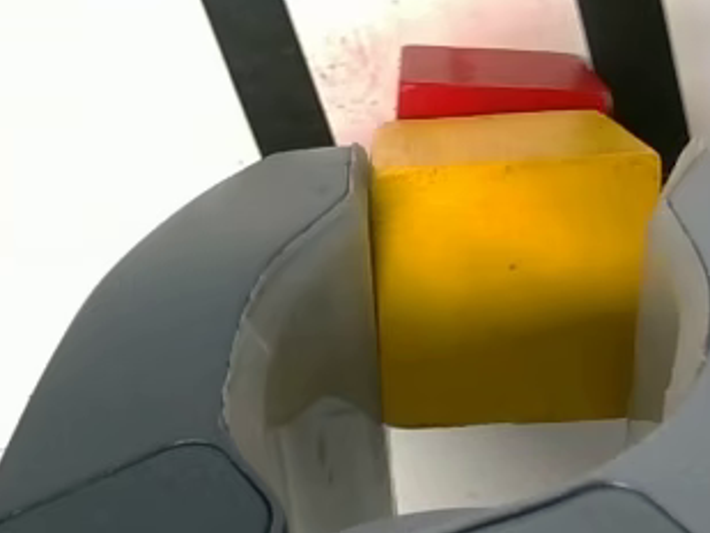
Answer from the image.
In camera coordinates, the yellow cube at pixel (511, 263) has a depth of 5 inches.
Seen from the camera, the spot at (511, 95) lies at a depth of 7 inches.
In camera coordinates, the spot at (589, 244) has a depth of 5 inches.
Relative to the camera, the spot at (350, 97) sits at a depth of 8 inches.
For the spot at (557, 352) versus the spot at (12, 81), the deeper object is the spot at (12, 81).
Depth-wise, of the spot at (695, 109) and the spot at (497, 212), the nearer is the spot at (497, 212).
